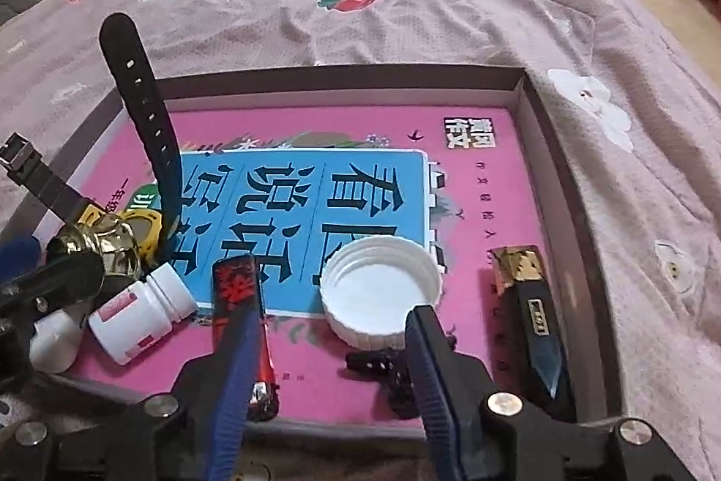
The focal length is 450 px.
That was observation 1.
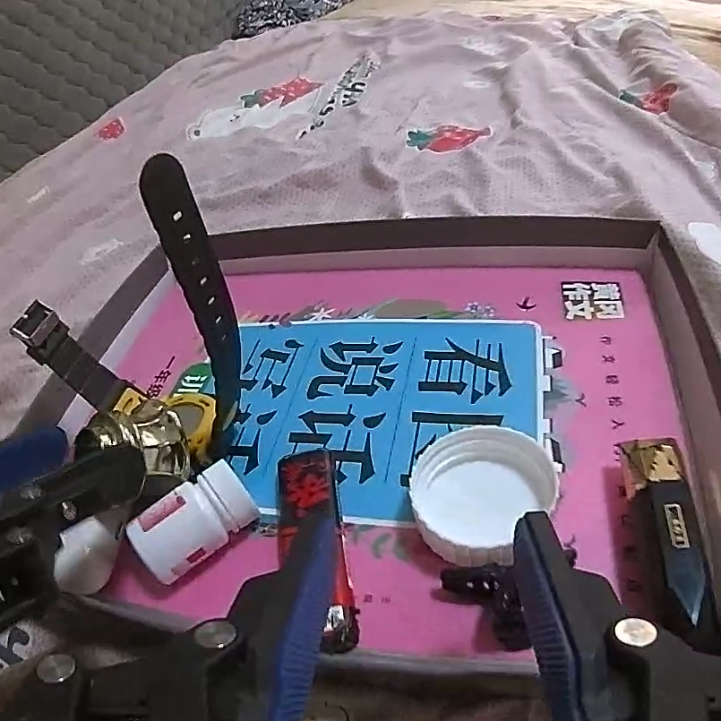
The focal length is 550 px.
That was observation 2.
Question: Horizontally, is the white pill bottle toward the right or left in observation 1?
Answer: left

